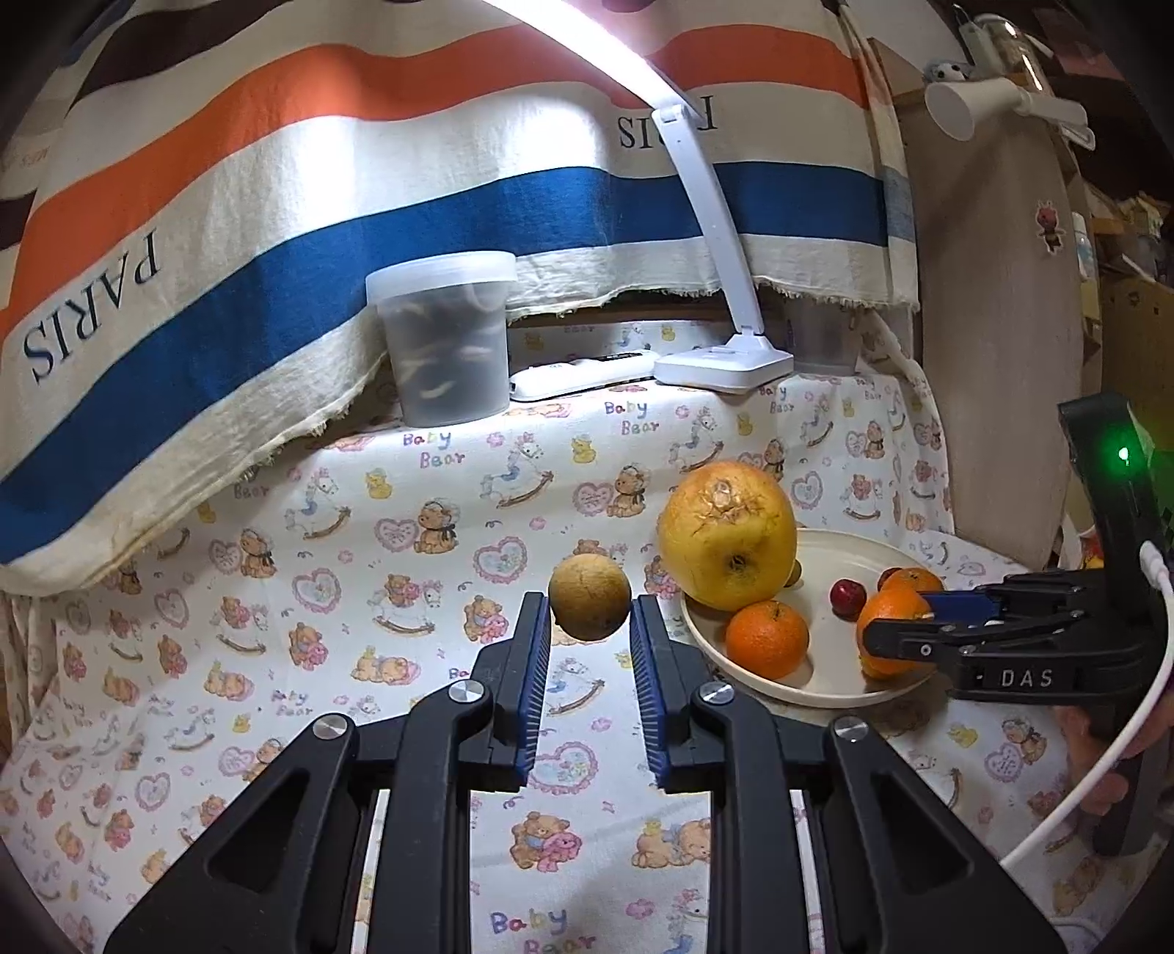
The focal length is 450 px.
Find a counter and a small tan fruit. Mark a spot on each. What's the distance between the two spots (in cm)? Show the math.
Counter: pixel (330, 587), depth ≈ 26.6 cm
Small tan fruit: pixel (588, 596), depth ≈ 11.6 cm
Gap in the image plane ≈ 17.8 cm
Depth gap = 26.6 - 11.6 = 15.0 cm
Total distance = sqrt(gap in the image plane^2 + depth gap^2) = sqrt(17.8^2 + 15.0^2) = 23.3 cm
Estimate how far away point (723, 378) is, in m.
0.31
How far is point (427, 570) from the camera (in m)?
0.28
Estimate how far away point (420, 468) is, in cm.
26.3
